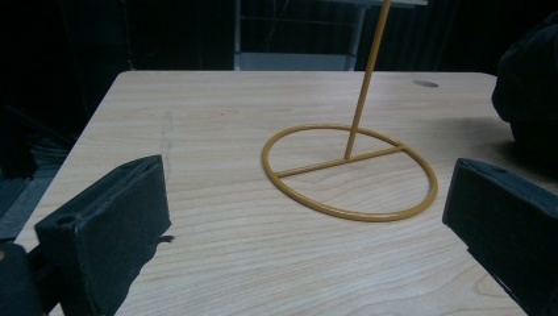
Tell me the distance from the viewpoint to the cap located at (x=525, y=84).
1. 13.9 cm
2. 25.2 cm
2
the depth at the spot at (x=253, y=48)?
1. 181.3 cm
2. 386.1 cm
1
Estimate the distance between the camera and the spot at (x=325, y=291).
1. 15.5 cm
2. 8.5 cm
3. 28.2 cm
1
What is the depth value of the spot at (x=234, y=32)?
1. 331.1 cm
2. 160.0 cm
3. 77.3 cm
2
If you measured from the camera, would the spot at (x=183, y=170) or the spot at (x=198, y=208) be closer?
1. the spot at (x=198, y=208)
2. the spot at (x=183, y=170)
1
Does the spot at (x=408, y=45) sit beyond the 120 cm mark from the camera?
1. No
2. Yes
2
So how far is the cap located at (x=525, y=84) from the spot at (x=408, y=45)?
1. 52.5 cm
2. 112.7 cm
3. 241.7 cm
3
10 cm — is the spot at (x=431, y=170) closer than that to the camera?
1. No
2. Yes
1
